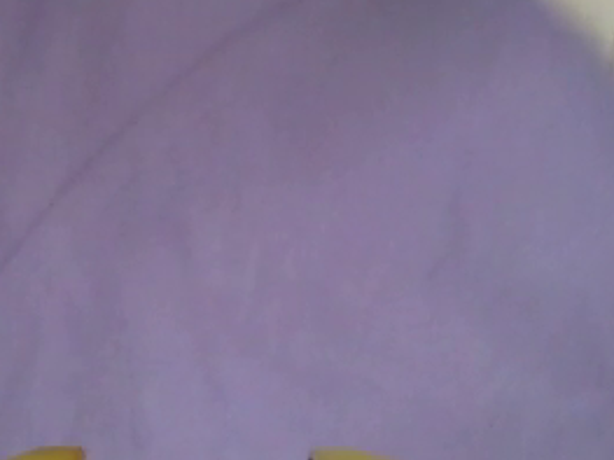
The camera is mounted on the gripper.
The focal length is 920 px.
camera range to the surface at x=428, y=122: 16.4 centimetres
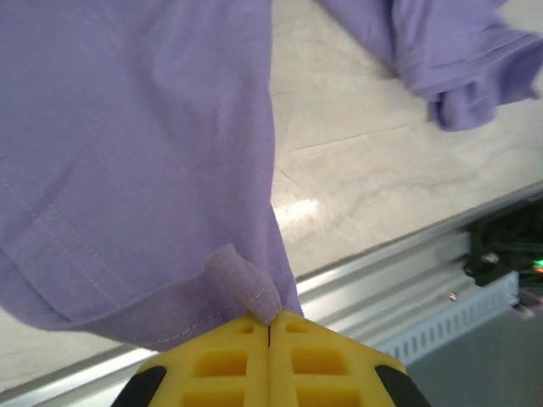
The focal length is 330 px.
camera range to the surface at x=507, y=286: 35.9 centimetres
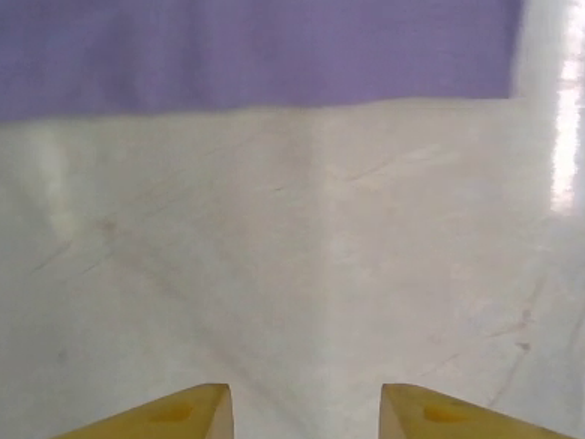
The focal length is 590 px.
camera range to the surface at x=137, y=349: 20.0 centimetres
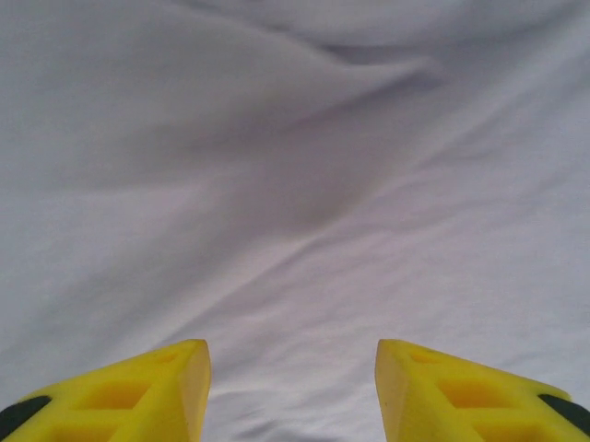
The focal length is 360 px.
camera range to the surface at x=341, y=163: 14.3 centimetres
